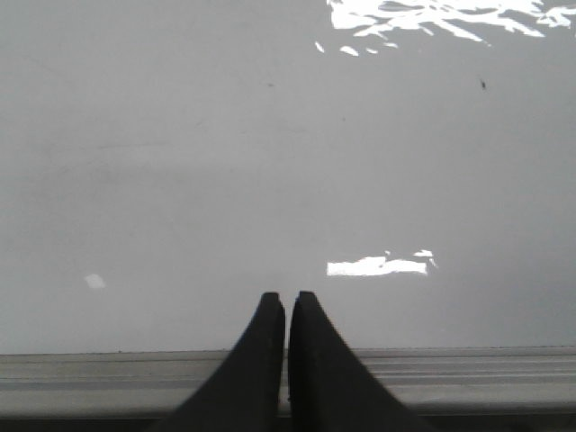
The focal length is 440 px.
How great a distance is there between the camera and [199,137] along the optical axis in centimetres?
17.0

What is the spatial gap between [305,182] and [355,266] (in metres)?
0.04

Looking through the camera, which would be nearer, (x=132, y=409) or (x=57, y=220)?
(x=132, y=409)

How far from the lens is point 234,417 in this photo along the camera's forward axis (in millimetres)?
63

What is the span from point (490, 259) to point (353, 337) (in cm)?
5.7

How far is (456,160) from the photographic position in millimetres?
165

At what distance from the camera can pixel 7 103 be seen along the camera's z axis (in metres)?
0.17

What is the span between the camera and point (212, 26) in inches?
6.86

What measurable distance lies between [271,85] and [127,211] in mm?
73

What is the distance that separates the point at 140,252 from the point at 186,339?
0.04 meters

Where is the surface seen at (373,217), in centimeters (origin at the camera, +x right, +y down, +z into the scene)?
(3.2, 0.8, 16.5)

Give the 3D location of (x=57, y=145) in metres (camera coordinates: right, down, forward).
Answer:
(-0.089, -0.020, 0.172)

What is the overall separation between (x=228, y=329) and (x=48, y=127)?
10.4cm

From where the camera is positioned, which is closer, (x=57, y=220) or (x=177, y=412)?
(x=177, y=412)

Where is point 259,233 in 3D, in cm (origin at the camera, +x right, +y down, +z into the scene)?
(-1.1, 1.4, 16.6)

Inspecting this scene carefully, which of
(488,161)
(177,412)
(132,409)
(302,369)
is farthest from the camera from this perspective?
(488,161)

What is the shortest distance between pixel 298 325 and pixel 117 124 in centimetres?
11.2

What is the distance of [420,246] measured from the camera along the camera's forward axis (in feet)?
0.53

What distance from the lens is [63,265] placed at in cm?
16.7

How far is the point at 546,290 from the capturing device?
15.9 cm

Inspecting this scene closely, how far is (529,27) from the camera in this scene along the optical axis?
17.0cm

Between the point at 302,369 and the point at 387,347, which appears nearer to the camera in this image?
the point at 302,369

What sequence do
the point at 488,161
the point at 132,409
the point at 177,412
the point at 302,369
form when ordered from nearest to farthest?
the point at 177,412
the point at 302,369
the point at 132,409
the point at 488,161
